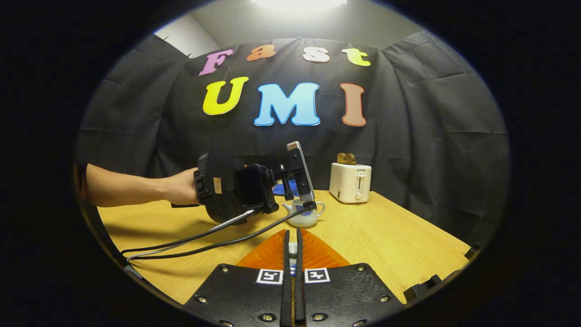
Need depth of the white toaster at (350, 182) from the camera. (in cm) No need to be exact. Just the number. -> 50
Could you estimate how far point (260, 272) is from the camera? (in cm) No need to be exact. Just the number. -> 6
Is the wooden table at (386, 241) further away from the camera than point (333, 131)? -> No.
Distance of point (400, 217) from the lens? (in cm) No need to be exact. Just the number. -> 33
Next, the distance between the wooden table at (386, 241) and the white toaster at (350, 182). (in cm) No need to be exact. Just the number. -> 30
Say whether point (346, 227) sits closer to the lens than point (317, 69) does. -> Yes.
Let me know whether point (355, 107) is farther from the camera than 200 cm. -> No.
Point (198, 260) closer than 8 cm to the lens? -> No.
